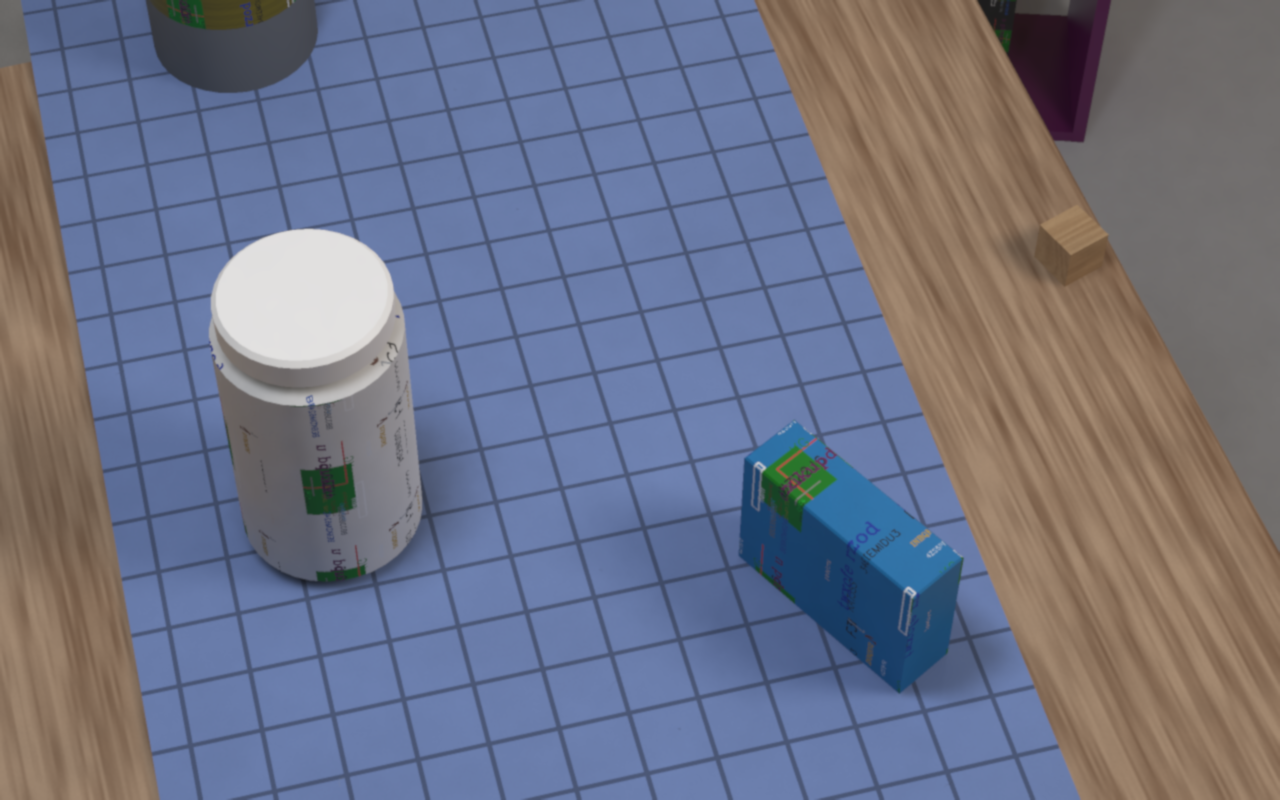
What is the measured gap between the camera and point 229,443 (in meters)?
1.044

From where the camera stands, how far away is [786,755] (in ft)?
3.405

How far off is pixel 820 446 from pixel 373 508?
0.173 m

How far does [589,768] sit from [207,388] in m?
0.243

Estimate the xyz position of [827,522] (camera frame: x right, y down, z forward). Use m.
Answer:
(0.070, 0.046, 1.022)

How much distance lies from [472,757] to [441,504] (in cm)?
11.9

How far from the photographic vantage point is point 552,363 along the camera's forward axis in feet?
3.786

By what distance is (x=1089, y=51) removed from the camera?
242.0cm

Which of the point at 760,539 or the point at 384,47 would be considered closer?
the point at 760,539

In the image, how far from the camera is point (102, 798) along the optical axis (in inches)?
40.47

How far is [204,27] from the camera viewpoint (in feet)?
3.996

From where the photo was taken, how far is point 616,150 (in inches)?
48.41

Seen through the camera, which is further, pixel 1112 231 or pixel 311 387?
pixel 1112 231

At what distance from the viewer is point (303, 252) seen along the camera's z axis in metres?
1.008

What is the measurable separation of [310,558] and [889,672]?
228 millimetres

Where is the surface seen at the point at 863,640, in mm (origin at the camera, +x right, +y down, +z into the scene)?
(86, 92, 1051)

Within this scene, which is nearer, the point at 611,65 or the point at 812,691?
the point at 812,691

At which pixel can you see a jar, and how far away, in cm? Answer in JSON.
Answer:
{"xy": [317, 403], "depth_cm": 99.0}
